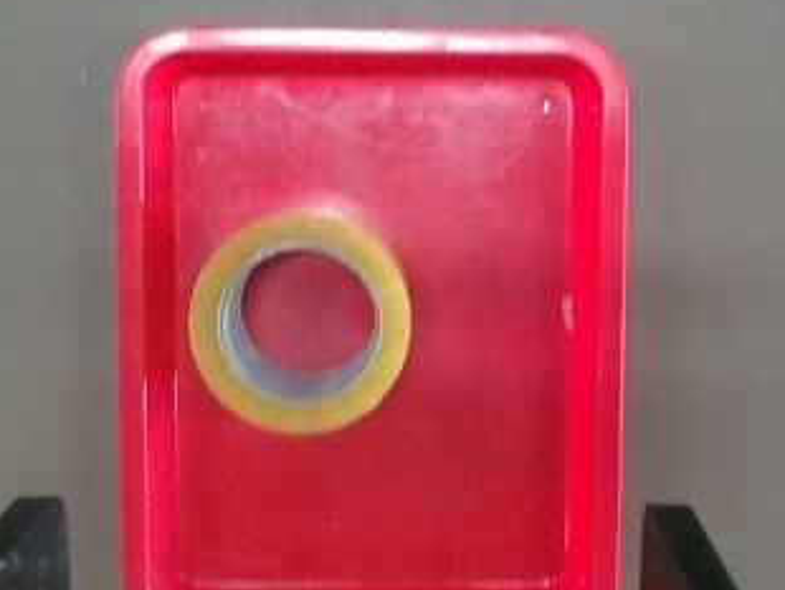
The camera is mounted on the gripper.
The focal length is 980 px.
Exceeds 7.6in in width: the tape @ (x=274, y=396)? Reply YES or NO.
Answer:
NO
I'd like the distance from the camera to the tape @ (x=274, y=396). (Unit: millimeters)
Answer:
Roughly 498mm from the viewpoint.
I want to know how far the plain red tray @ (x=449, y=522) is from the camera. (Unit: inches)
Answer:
Approximately 21.7in.
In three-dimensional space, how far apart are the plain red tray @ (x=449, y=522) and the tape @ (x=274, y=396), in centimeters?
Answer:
I get 13.5cm.
